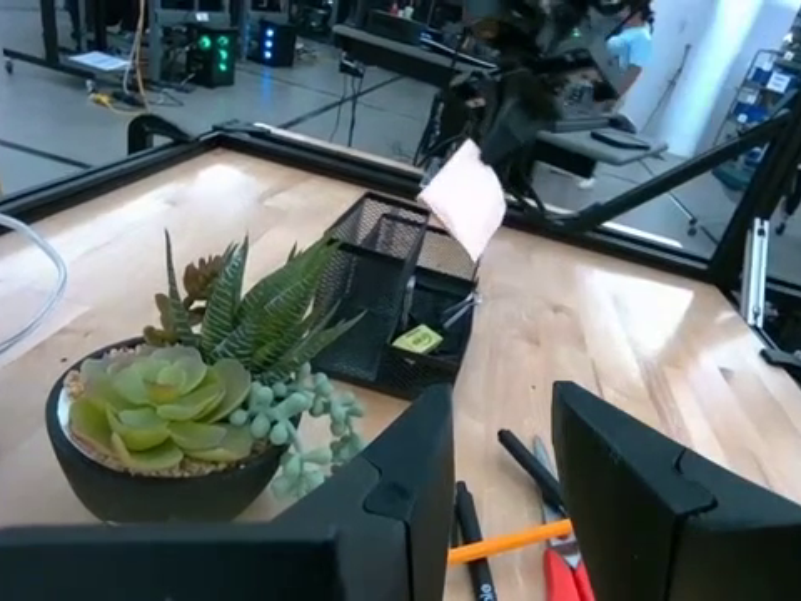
Q: Forward distance along the gripper's axis, fingertips to the black organizer @ 401,272?
(A) 16.5 cm
(B) 23.7 cm
A: B
Q: Determine whether the gripper is lined up with the black organizer @ 401,272 to a tolerance of 3 cm.
(A) No
(B) Yes
A: A
Q: Estimate the distance between the camera and the black pen @ 474,573.
(A) 26.0 cm
(B) 219.4 cm
(C) 107.7 cm
(D) 52.9 cm
A: A
Q: to reach the orange pencil @ 504,543 the gripper should move how much each direction in its frame
(A) right 1.8 cm; down 15.1 cm; forward 12.0 cm
(B) right 1.8 cm; up 15.1 cm; forward 12.0 cm
A: A
